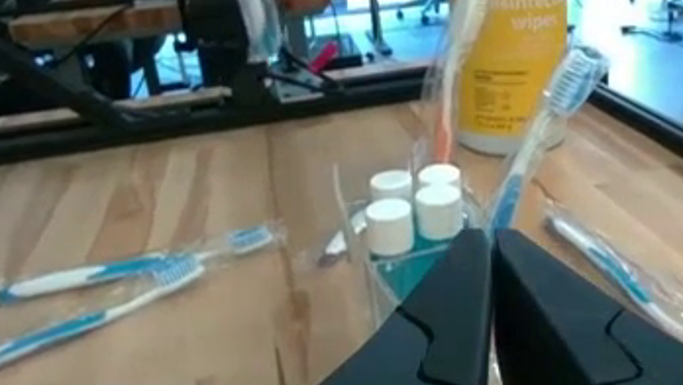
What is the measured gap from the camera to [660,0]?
417.6 centimetres

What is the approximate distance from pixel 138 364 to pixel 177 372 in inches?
1.02

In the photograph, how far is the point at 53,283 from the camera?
0.468 meters

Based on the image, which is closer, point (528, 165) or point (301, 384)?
point (528, 165)

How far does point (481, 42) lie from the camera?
1.724 ft

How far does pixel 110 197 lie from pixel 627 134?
473 millimetres

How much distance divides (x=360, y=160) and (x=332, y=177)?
0.037m

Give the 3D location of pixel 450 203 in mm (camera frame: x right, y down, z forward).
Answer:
(53, 5, 303)

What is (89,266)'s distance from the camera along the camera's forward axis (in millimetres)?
490

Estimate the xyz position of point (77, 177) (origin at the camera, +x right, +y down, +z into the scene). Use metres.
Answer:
(-0.244, -0.015, 0.642)

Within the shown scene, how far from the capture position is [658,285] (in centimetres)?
37.0

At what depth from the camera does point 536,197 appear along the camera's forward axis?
0.491m

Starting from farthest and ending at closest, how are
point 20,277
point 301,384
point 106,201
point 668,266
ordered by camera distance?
point 106,201 → point 20,277 → point 668,266 → point 301,384

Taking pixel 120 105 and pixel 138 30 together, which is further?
pixel 138 30

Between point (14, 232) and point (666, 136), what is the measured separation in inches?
21.89

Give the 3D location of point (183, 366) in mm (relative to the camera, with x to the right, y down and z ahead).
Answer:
(-85, 95, 377)

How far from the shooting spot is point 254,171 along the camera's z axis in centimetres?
60.5

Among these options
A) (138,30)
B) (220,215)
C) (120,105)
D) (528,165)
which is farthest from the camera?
(138,30)

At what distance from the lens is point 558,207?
0.474 metres

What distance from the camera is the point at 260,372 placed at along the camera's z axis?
363mm

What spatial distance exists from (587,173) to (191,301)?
321 millimetres

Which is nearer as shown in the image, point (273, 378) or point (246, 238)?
point (273, 378)

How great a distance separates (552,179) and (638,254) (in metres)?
0.124
